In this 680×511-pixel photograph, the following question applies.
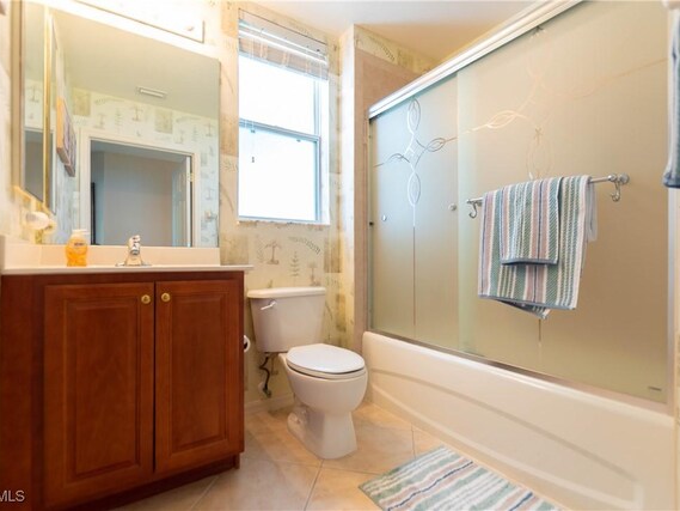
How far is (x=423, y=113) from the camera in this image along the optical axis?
1933 millimetres

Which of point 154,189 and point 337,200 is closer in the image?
point 154,189

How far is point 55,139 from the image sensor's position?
1240 millimetres

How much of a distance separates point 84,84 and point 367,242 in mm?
1658

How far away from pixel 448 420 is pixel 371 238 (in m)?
1.11

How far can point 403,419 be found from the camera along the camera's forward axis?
5.98ft

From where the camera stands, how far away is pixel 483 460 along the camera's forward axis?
4.73 ft

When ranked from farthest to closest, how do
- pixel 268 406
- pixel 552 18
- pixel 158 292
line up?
pixel 268 406, pixel 552 18, pixel 158 292

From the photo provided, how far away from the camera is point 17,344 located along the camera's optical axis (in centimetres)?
90

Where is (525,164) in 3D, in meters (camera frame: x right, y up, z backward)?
(0.81, 0.40, -1.50)

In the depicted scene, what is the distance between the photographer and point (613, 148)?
49.3 inches

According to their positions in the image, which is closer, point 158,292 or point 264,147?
point 158,292

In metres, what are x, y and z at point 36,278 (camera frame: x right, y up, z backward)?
(-0.89, -0.07, -0.93)

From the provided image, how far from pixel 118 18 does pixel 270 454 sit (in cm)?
214

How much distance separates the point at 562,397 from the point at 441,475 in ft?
1.82

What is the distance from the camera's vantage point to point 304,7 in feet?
6.34

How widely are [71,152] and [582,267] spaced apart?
2.06 meters

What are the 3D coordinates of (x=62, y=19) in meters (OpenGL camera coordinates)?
(-1.20, 1.02, -1.38)

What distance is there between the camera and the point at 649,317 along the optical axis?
1.16 m

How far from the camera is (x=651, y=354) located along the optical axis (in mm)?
1138

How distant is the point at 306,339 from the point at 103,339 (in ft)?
3.38

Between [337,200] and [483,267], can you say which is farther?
[337,200]

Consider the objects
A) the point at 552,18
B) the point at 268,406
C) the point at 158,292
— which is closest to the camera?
the point at 158,292
